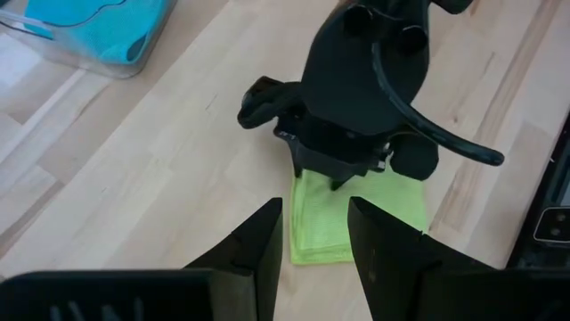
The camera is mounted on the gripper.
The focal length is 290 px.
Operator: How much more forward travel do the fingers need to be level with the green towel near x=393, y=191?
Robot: 21.2cm
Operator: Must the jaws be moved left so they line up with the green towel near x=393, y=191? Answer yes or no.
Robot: no
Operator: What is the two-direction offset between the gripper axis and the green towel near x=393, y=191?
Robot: right by 11.4cm, down by 9.1cm
